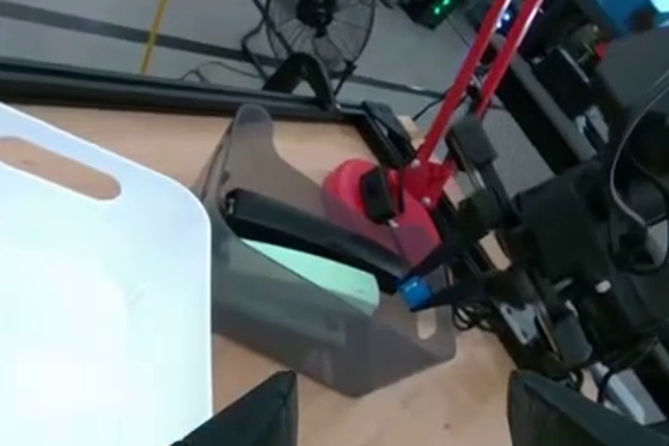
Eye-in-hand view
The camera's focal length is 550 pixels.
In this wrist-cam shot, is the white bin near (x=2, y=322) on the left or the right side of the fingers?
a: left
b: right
a
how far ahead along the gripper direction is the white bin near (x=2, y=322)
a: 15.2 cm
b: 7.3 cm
a
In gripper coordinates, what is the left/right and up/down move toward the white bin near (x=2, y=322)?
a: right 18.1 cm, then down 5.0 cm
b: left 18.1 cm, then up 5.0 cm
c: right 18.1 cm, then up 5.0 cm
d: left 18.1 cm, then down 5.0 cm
d
